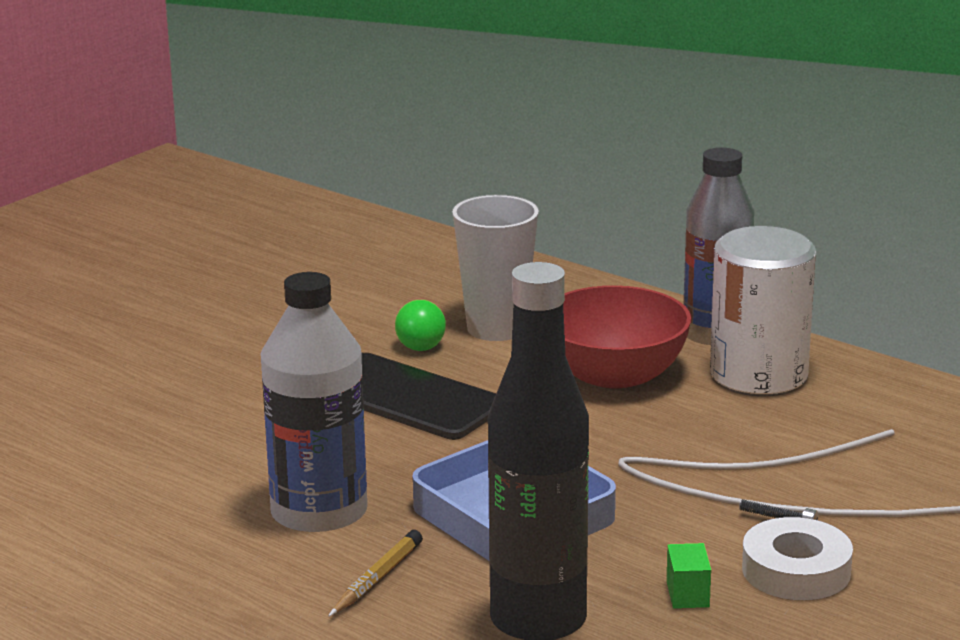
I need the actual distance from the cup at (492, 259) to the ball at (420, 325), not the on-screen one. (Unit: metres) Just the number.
0.08

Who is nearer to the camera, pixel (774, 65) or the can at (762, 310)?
can at (762, 310)

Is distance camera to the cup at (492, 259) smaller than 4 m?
yep

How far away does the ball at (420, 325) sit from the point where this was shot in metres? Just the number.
1.59

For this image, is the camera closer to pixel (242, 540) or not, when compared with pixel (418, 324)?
yep

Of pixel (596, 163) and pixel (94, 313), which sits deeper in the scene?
pixel (596, 163)

